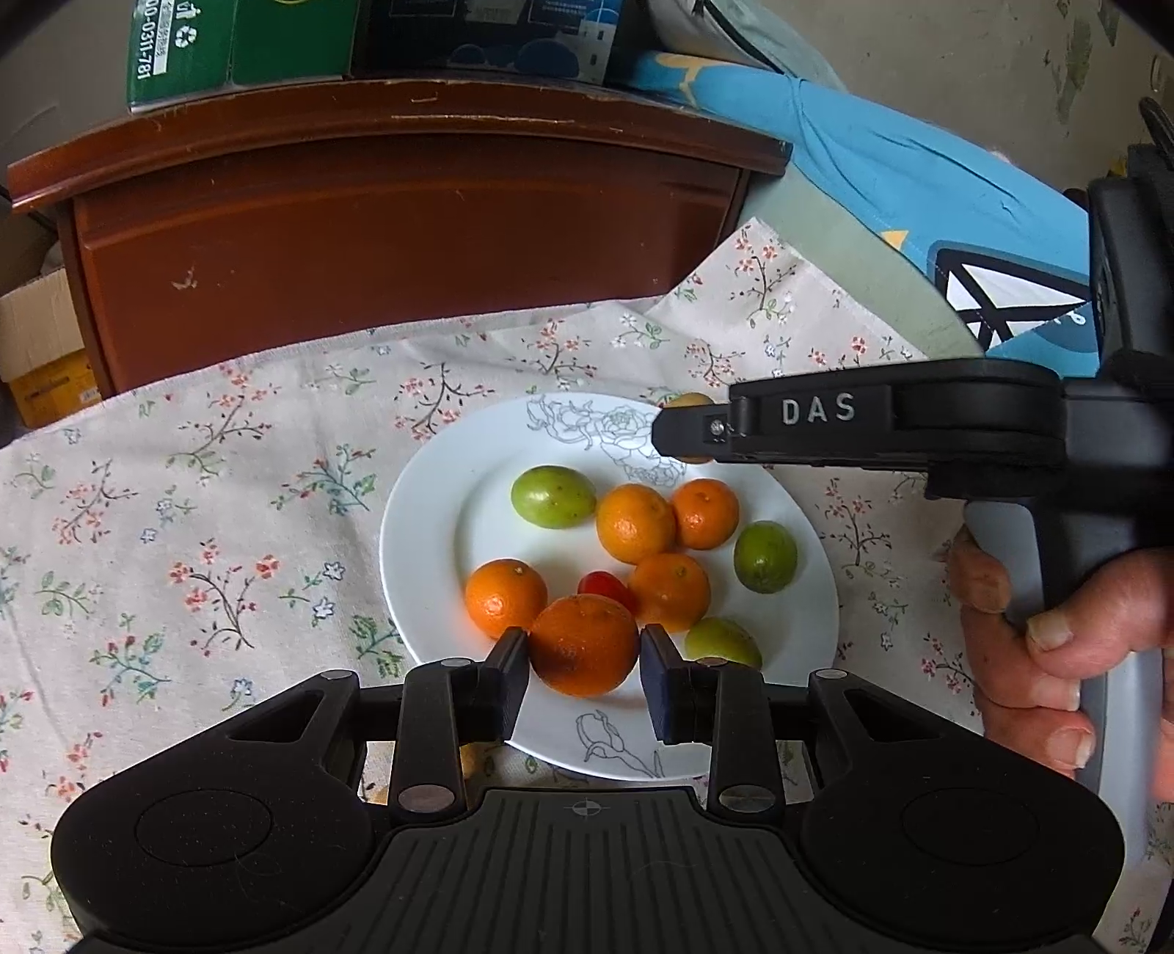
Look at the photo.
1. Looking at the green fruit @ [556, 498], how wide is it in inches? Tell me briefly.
About 1.4 inches across.
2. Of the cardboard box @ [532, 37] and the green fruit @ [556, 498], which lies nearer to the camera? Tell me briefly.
Going with the green fruit.
